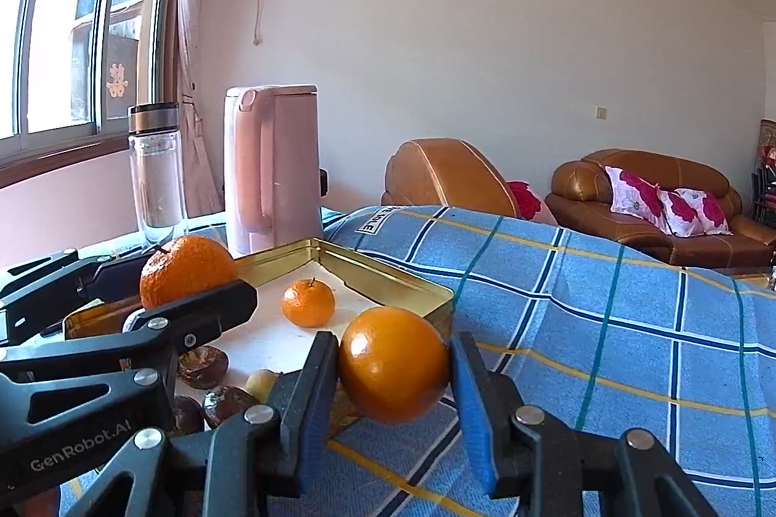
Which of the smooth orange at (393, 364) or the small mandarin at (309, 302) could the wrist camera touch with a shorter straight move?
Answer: the smooth orange
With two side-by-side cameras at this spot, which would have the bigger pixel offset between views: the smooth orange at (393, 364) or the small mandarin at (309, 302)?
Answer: the smooth orange
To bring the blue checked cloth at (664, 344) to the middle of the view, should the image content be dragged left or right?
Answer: left
